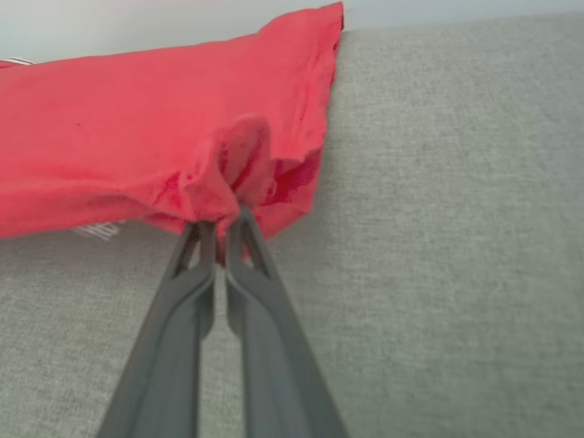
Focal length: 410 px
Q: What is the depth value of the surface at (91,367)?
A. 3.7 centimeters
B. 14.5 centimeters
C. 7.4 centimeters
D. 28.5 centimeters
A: B.
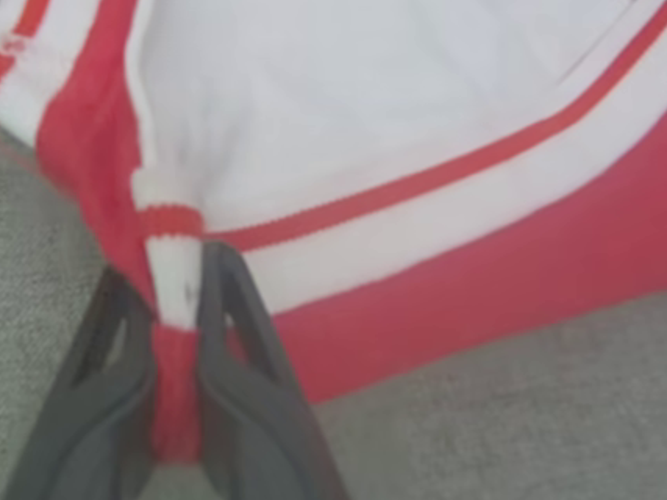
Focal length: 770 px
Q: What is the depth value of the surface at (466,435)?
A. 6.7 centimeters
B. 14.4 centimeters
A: B.
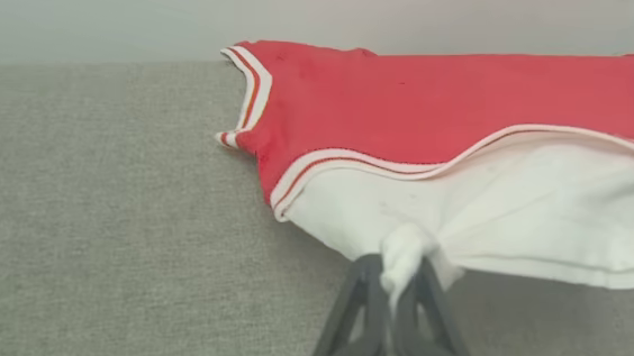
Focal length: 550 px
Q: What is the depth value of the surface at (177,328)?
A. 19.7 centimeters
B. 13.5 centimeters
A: A.
